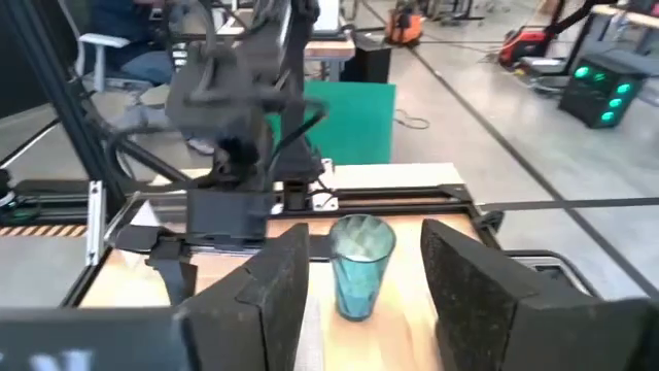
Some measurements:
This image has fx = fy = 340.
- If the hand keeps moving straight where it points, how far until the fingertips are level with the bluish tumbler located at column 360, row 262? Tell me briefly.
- Around 0.267 m forward.
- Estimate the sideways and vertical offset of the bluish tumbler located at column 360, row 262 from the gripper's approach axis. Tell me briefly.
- You'd move 0.030 m right and 0.185 m down.
